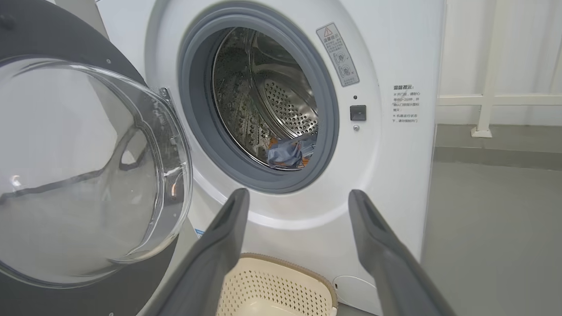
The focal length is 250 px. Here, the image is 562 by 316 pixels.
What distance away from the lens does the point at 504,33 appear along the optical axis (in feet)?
2.45

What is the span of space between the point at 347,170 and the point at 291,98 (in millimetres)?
368

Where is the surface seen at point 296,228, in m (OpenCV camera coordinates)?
(0.029, 0.137, 0.480)

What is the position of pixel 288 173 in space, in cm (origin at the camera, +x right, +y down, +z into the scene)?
(1.4, 3.2, 50.6)

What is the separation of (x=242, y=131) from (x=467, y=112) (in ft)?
2.87

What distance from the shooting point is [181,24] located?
1.311 feet

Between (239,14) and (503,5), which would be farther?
(503,5)

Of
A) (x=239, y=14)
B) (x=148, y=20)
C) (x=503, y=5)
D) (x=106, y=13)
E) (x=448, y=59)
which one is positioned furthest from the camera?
(x=448, y=59)

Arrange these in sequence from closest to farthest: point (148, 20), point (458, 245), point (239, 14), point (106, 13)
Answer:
point (239, 14), point (148, 20), point (106, 13), point (458, 245)

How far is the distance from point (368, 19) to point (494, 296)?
59.9 centimetres

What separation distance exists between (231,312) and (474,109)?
1052 millimetres

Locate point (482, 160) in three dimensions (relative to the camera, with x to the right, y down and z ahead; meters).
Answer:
(0.726, 0.010, 0.859)

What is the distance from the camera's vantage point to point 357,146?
1.170 feet

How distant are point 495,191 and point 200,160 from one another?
895 millimetres

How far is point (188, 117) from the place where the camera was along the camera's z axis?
49.9 centimetres

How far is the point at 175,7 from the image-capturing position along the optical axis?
38.7 centimetres

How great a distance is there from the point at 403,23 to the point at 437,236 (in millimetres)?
602

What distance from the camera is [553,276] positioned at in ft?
1.60

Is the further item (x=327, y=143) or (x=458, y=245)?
(x=458, y=245)

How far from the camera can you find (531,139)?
2.720 ft

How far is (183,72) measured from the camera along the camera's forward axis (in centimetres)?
44.9

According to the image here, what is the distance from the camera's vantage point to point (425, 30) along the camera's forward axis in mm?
242

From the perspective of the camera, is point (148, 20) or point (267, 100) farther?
point (267, 100)
